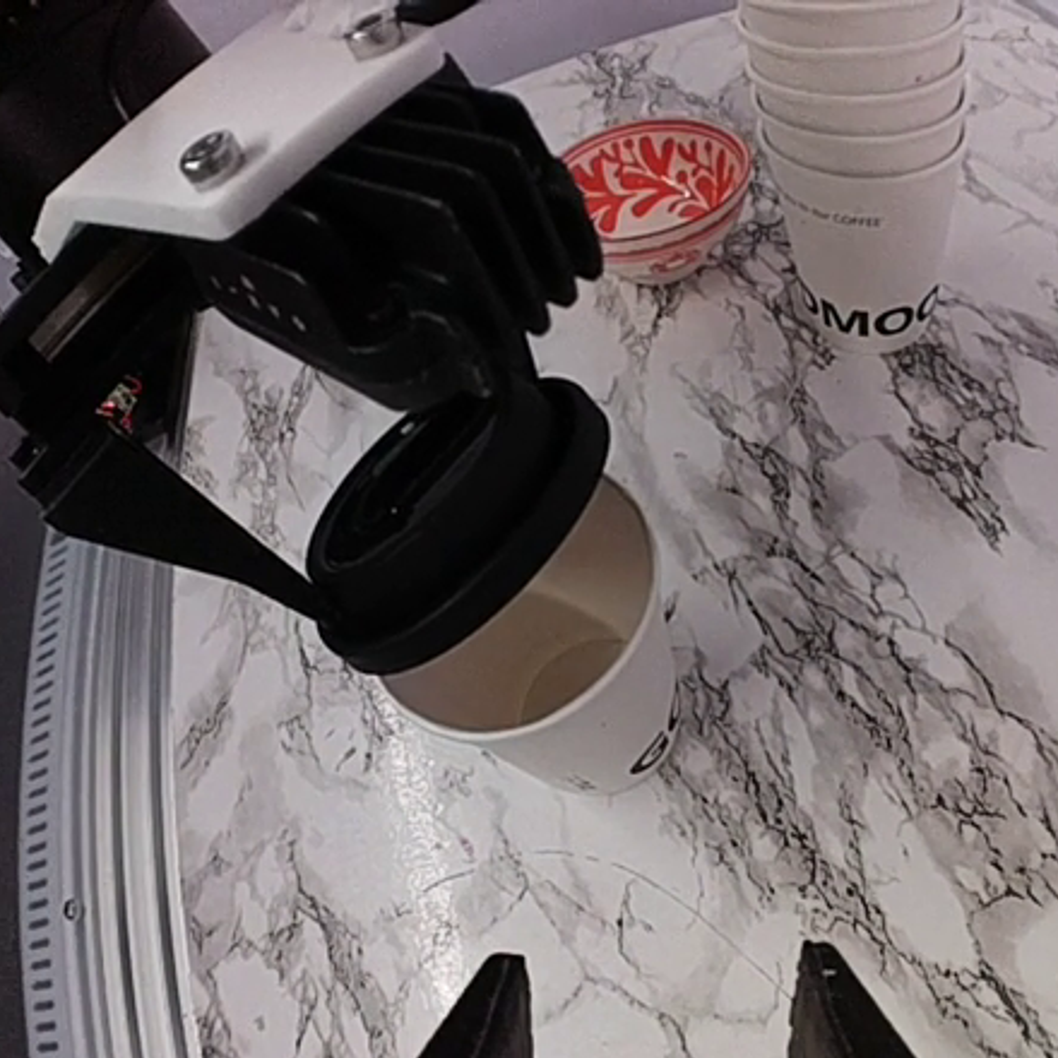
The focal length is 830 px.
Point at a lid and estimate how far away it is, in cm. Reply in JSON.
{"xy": [474, 486], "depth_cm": 16.4}
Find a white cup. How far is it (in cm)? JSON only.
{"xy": [561, 686], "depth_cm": 21.7}
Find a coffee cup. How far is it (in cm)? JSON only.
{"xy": [888, 114], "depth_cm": 25.1}
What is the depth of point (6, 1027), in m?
0.292
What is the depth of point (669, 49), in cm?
58.0
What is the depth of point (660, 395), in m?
0.390
